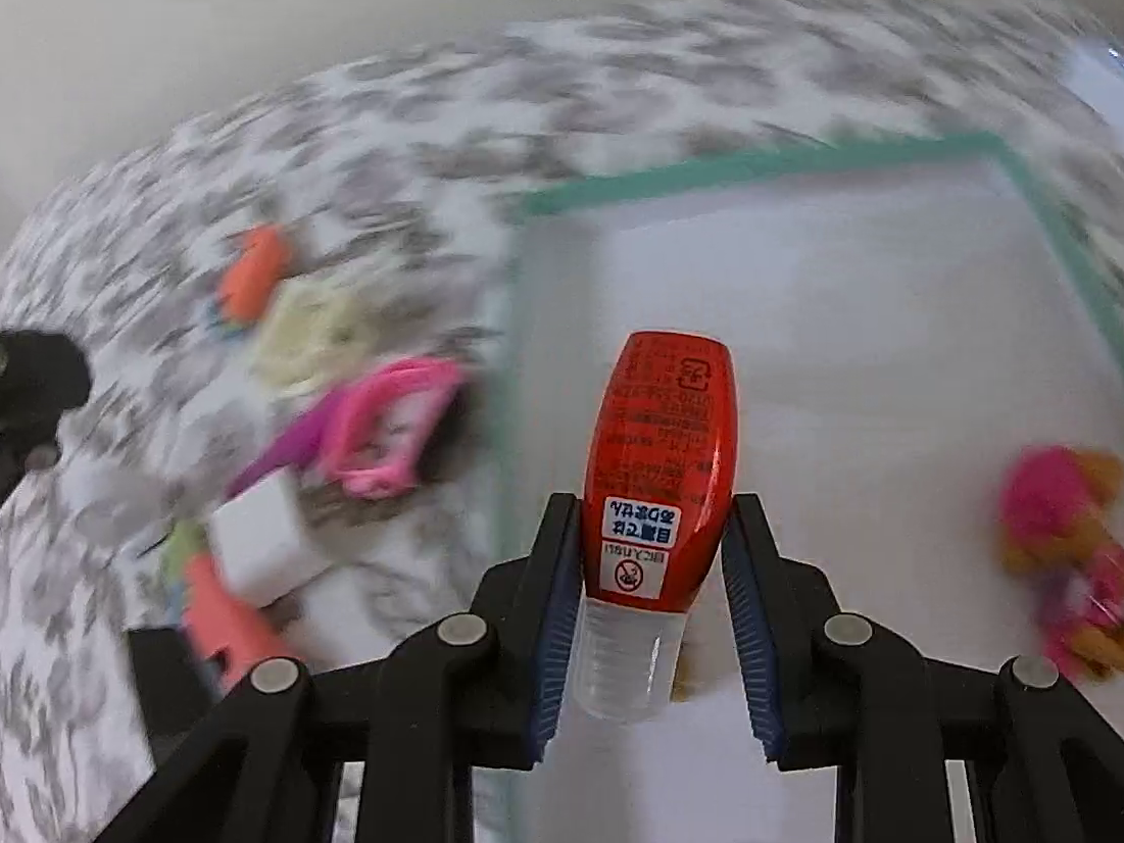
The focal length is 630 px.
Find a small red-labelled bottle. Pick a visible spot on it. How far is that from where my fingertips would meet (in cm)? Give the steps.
Where the fingertips would meet: pixel (650, 520), depth ~ 12.9 cm
Small red-labelled bottle: pixel (661, 473), depth ~ 11.1 cm
Forward = object depth - fingertip depth = 11.1 - 12.9 = -1.8 cm
Right of the fingertips ~ 0.2 cm
Down from the fingertips ~ -1.4 cm
Distance = sqrt(forward**2 + right**2 + down**2) = sqrt((-1.8)**2 + 0.2**2 + (-1.4)**2) = 2.3 cm
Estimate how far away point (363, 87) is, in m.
0.443
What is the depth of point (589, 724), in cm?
17.1
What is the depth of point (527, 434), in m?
0.236
